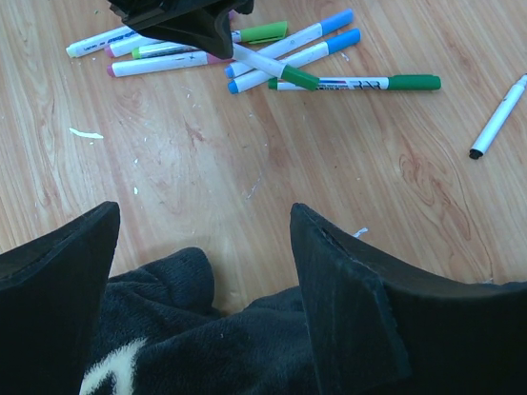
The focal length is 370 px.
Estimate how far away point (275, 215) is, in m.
0.309
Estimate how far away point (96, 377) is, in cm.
17.0
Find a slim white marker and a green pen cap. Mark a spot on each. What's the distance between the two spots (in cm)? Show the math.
Slim white marker: pixel (487, 135), depth ≈ 29.6 cm
Green pen cap: pixel (308, 81), depth ≈ 30.4 cm
Difference across the image ≈ 15.0 cm
Depth difference = 30.4 − 29.6 = 0.8 cm
Straight-line distance = √(difference across the image² + depth difference²) = √(15.0² + 0.8²) = 15.0 cm
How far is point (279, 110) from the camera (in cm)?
32.4
